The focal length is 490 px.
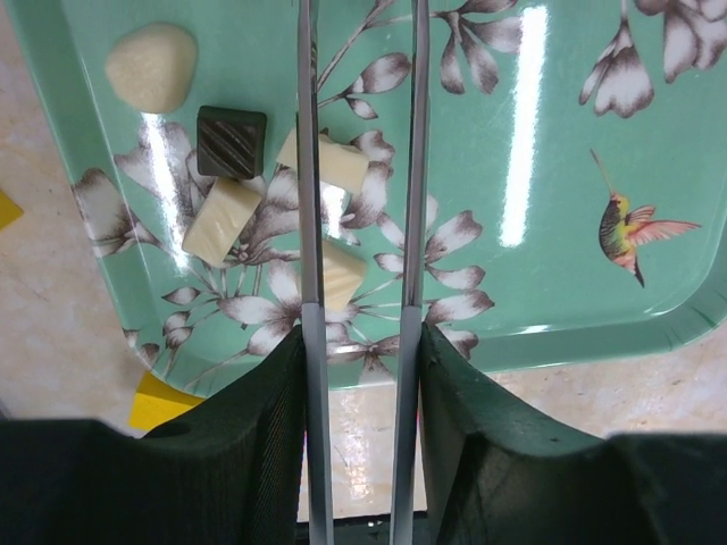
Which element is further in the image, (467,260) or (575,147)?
(467,260)

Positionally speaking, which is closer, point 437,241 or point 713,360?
point 437,241

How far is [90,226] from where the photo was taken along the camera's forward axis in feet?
0.666

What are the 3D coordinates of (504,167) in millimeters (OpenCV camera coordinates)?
(63, -47, 220)

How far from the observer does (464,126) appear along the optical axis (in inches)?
8.25

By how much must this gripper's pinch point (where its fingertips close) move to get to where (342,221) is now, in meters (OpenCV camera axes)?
(-0.010, -0.043, 0.077)

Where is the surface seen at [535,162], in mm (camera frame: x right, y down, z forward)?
(77, -49, 220)

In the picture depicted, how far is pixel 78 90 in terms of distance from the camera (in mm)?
189

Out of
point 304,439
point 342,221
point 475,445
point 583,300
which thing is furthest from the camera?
point 583,300

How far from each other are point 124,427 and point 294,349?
0.211 metres

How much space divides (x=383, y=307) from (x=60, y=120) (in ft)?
0.524

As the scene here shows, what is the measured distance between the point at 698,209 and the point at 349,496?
0.262m

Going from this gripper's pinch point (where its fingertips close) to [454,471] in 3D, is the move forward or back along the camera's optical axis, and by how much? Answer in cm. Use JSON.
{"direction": "back", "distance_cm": 6.3}

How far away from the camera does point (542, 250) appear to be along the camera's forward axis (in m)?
0.241

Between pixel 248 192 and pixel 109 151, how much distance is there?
0.059 meters

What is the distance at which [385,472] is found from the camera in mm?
313

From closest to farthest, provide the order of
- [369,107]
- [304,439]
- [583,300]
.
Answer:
1. [304,439]
2. [369,107]
3. [583,300]

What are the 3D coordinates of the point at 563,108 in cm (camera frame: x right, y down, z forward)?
(8.6, -7.0, 20.9)

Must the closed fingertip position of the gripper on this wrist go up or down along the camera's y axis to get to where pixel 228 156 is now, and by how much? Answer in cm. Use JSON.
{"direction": "up", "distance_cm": 6.5}

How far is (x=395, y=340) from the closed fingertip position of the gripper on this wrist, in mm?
113

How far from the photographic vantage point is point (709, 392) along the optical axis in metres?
0.301

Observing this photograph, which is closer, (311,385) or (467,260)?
(311,385)

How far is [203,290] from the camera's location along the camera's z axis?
23.8cm

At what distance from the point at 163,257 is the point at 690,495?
229 mm

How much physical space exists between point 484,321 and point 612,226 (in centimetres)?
7.8

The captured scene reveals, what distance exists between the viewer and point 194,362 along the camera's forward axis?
0.254 m

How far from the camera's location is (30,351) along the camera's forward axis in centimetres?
25.2
